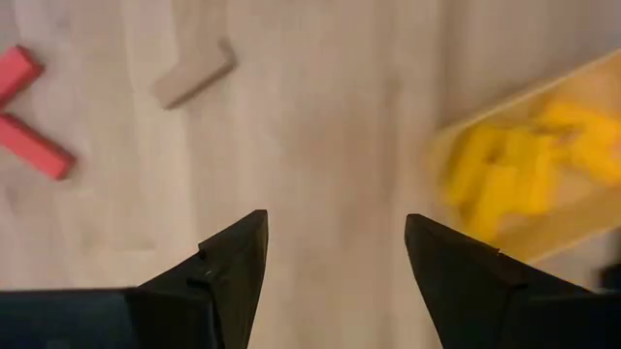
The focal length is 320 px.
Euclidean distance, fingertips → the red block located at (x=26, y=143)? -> 32.6 cm.
